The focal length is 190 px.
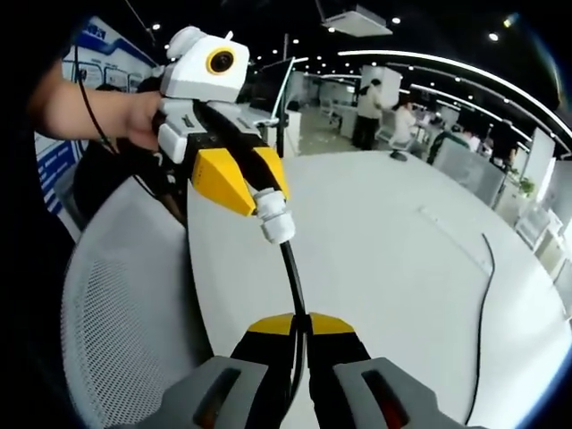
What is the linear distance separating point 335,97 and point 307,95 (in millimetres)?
769

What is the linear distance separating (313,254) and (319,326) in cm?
25.0

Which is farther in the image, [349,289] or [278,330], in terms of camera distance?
[349,289]

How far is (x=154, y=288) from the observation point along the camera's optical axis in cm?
21.1

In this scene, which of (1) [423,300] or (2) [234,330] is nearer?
(2) [234,330]

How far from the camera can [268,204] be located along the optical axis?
0.106 metres

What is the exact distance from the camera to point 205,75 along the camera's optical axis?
11.2 centimetres

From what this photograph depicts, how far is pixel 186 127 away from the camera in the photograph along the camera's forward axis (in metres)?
0.104

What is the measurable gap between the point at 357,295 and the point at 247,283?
172mm

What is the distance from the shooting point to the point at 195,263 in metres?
0.296

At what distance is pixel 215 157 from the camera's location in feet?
0.330

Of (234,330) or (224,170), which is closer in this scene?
(224,170)

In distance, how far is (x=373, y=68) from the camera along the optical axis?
343.8 cm

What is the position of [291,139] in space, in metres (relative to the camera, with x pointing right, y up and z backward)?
(-0.030, 0.918, -1.973)

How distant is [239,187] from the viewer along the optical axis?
101 millimetres

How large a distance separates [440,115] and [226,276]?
457.6cm

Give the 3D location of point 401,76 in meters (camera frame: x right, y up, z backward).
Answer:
(2.972, 4.045, -3.421)

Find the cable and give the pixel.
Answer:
(293, 273)
